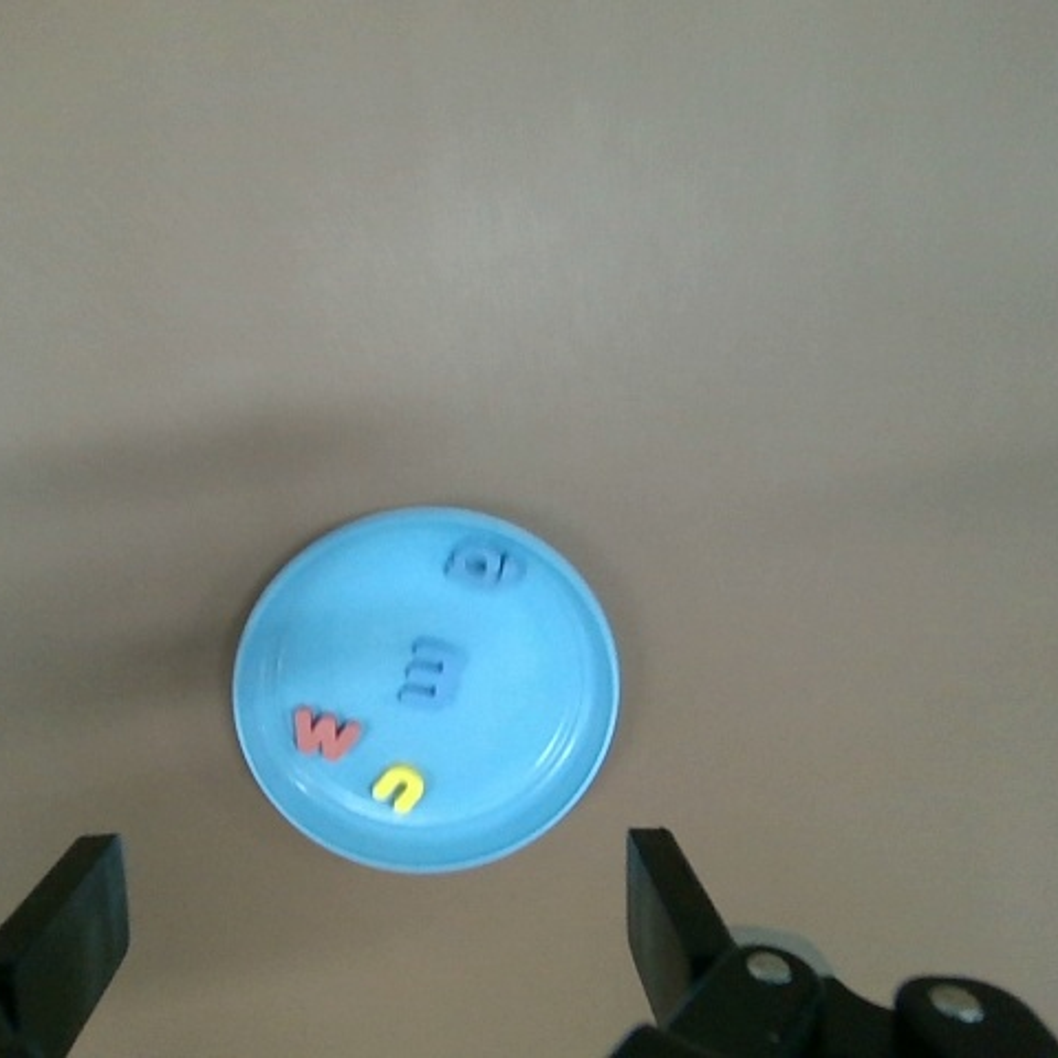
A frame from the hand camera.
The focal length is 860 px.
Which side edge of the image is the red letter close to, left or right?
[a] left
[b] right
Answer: [a] left
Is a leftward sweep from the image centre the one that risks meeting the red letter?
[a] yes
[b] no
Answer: [a] yes
